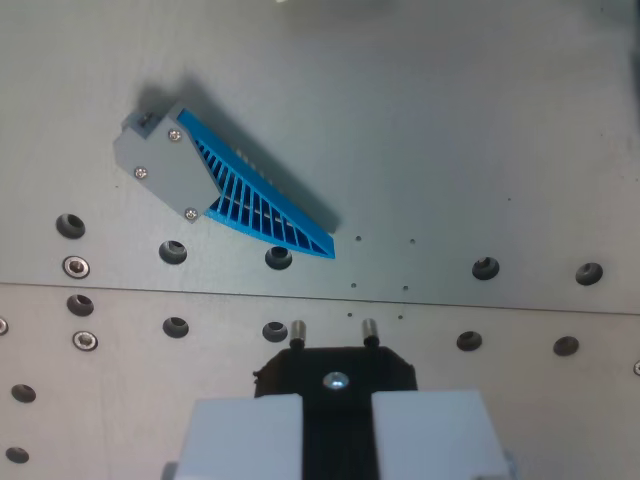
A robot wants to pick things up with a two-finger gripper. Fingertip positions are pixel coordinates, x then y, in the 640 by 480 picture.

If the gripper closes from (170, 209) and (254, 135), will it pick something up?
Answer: Yes

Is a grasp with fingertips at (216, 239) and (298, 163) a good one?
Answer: Yes

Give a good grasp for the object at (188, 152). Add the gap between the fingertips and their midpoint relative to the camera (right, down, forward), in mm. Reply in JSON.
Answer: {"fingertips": [[198, 222], [265, 155]], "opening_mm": 63, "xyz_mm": [-57, -34, 373]}

